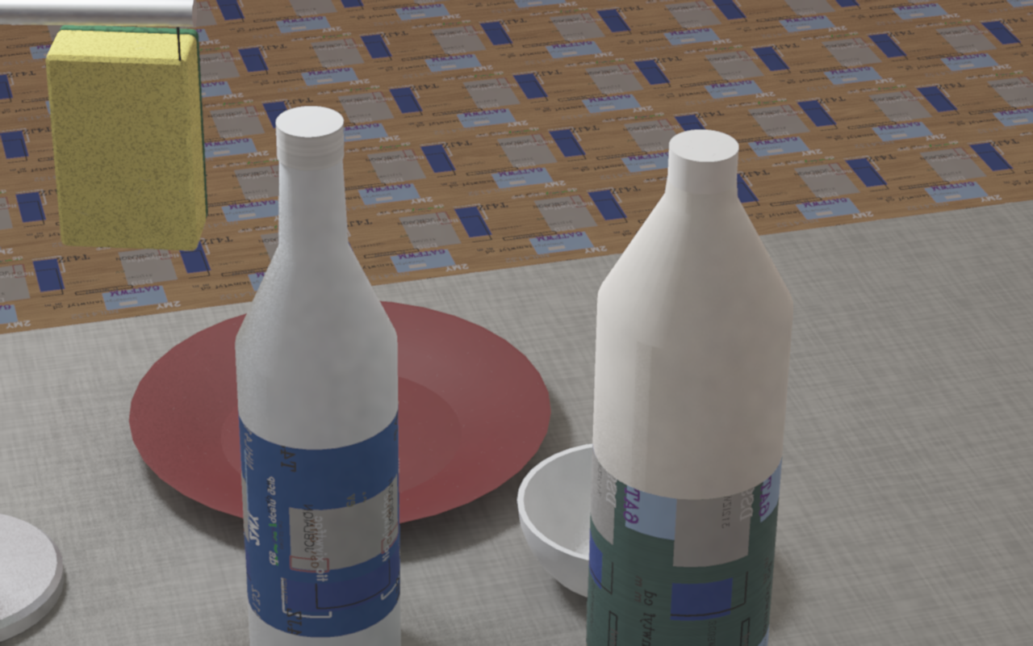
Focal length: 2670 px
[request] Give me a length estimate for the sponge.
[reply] 0.3 feet
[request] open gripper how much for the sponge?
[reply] 0.2 feet
